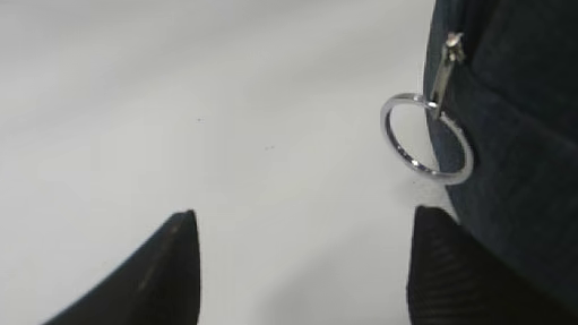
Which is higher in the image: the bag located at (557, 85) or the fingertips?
The bag located at (557, 85).
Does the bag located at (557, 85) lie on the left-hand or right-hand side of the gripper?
Right.
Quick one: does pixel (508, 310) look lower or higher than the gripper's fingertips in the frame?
Lower.
